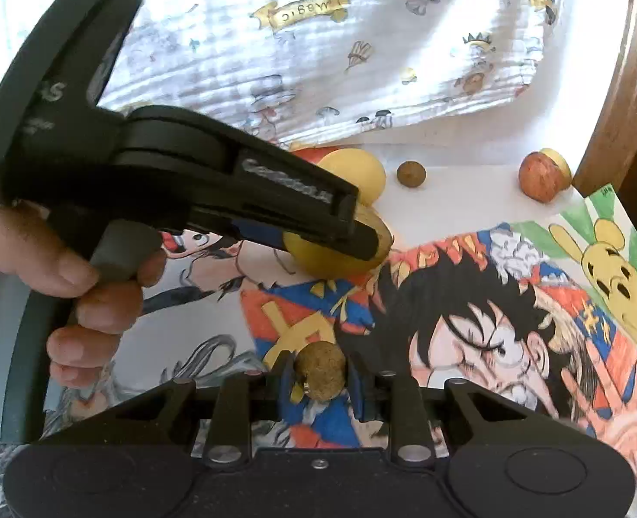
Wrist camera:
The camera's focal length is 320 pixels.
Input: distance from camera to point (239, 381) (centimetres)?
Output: About 8.5 cm
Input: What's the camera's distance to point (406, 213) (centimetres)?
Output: About 28.1 cm
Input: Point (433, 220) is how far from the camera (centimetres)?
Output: About 27.9 cm
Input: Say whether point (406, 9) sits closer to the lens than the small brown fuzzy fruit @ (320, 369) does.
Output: No
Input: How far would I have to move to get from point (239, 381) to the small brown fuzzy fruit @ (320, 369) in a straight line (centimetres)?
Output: About 4.5 cm
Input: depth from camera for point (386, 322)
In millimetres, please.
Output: About 194 mm
